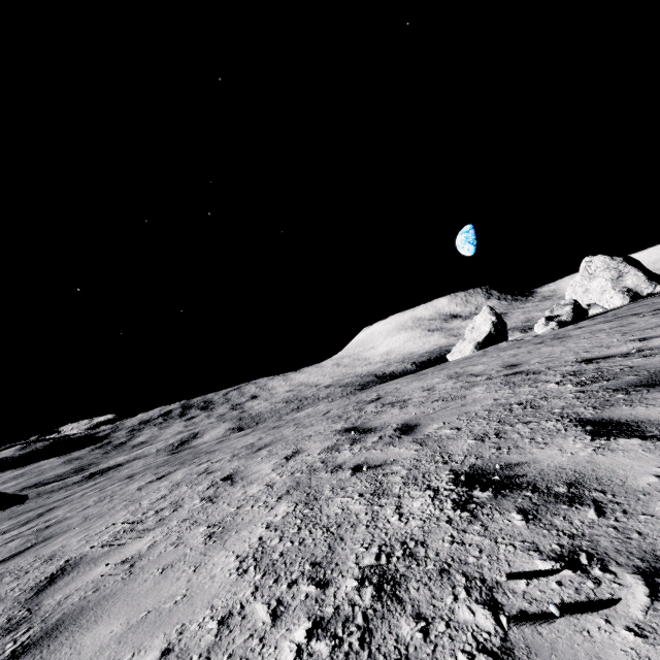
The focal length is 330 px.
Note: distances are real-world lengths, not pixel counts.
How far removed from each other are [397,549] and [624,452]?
1.45 metres

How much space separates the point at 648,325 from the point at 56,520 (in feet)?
40.4

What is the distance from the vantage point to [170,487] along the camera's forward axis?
6105 mm

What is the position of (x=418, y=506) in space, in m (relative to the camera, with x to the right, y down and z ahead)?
(0.56, 1.13, 2.11)

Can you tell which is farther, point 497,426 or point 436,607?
point 497,426

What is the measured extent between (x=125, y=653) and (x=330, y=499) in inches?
58.5

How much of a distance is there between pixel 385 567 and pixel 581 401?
8.65 feet

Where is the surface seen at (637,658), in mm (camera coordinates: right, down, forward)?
(839, 895, 899)

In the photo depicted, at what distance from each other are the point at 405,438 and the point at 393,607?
2551 millimetres

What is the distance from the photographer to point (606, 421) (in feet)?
8.12

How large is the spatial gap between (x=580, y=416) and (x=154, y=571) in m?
3.60

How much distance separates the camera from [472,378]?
7203 millimetres

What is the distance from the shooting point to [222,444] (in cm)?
1214

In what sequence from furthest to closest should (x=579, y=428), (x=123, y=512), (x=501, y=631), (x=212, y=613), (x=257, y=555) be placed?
(x=123, y=512)
(x=579, y=428)
(x=257, y=555)
(x=212, y=613)
(x=501, y=631)

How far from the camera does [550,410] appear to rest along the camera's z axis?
10.3 feet

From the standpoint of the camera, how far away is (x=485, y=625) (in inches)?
45.2

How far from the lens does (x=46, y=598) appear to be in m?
2.72

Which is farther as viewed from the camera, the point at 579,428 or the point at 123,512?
the point at 123,512

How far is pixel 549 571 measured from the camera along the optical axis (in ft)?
4.18

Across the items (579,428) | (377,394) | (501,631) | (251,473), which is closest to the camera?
(501,631)

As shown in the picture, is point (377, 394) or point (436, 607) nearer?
point (436, 607)

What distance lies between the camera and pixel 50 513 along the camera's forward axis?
834 cm

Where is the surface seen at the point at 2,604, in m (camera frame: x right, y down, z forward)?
(-2.92, 2.45, 2.95)
